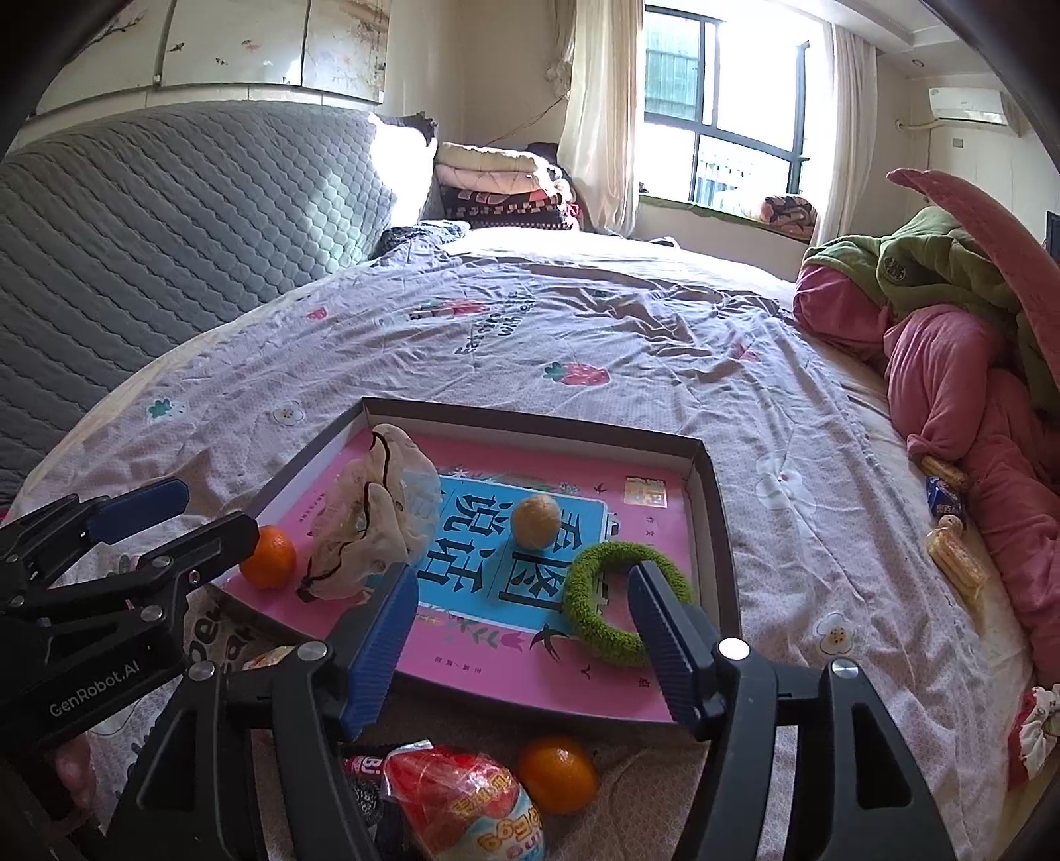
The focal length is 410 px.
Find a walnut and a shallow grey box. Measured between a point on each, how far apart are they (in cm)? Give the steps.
Walnut: pixel (537, 522), depth: about 23.5 cm
Shallow grey box: pixel (719, 530), depth: about 23.0 cm
Gap across the image: about 11.4 cm
Depth gap = 23.5 - 23.0 = 0.5 cm
Distance = sqrt(gap across the image^2 + depth gap^2) = sqrt(11.4^2 + 0.5^2) = 11.4 cm
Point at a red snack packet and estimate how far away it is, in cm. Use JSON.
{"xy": [464, 802], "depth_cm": 10.0}
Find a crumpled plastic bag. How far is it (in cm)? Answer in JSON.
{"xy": [375, 524], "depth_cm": 20.3}
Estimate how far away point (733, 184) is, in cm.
245.2
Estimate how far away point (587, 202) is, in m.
2.096
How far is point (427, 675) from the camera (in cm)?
17.9
